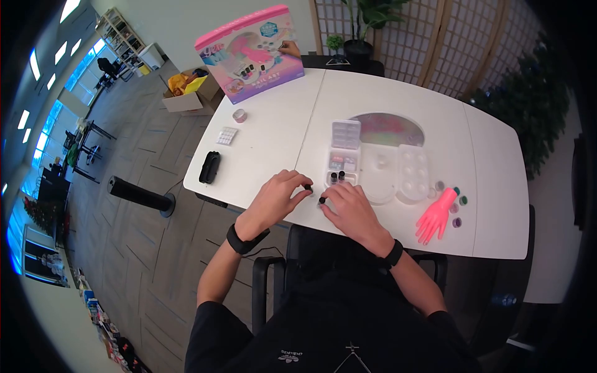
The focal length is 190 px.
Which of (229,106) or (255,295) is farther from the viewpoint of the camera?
(229,106)

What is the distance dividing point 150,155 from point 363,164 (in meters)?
2.513

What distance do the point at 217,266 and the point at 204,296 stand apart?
86 mm

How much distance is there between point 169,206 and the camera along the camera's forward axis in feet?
5.055

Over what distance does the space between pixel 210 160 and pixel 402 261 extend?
25.05 inches

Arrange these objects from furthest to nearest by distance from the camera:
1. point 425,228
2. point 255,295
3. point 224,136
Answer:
point 224,136 → point 255,295 → point 425,228

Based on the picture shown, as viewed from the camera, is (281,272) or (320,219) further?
(281,272)

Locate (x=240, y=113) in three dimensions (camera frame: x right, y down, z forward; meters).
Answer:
(-0.199, -0.251, 0.643)

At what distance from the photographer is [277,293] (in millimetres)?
649

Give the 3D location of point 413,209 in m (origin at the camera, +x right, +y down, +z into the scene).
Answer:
(0.317, 0.072, 0.440)

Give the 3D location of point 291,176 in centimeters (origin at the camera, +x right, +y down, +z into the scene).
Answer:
(-0.7, -1.2, 38.6)

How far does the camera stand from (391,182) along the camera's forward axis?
459 millimetres

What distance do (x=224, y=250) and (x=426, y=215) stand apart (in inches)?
19.96

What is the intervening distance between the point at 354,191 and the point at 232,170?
40.3 cm

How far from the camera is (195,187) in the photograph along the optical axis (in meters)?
0.607

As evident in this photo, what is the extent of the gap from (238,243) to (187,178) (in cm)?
42.5

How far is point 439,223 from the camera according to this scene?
0.407 metres

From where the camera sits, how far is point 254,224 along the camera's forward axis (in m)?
0.350

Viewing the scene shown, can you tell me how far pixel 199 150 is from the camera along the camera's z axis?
2.164 feet

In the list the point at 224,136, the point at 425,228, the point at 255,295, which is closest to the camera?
the point at 425,228

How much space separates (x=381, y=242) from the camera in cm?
33.3

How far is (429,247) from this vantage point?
397mm
